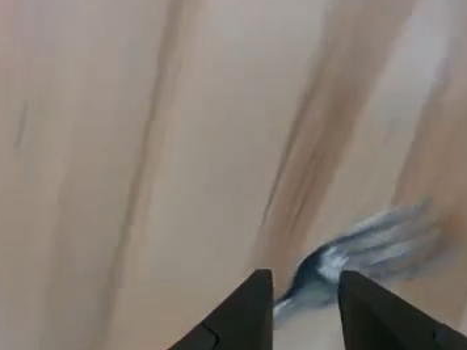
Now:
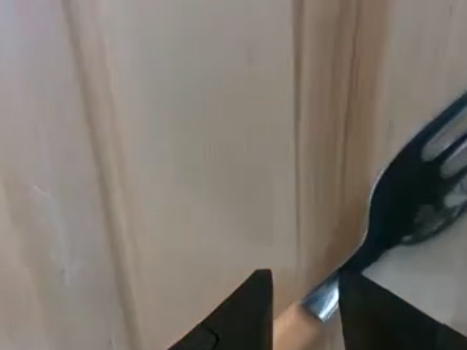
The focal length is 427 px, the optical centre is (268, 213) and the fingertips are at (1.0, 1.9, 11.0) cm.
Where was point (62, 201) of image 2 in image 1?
[99, 206]
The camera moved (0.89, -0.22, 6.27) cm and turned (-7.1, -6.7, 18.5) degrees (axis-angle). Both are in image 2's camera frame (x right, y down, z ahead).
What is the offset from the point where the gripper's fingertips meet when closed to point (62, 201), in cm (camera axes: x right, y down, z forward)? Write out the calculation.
Same point in image 1: (99, 206)
Lens distortion: small
Corrected for the turn = (99, 206) rotated by (7.1, 6.7, -18.5) degrees = (151, 199)
Parallax in x = 151 − 62 = 89 px
Pixels from centre = 151 − 268 = -117 px
Depth = (focal length × move right − pixels from centre × move ahead) / parallax = (427 × 0.89 − (-117) × 6.27) / 89 = (380.03 − (-733.59)) / 89 = 1113.62 / 89 = 12.5 cm
Right of the camera = (x − centre x) × depth / focal length = (62 − 268) × 12.5 / 427 = -6.0 cm
Down from the camera = (y − centre y) × depth / focal length = (201 − 213) × 12.5 / 427 = -0.4 cm
Offset = (right, down, depth) − fingertips = (-6.0, -0.4, 12.5) − (1.0, 1.9, 11.0) = (-7.0, -2.3, 1.5) cm
Between the fingers? no
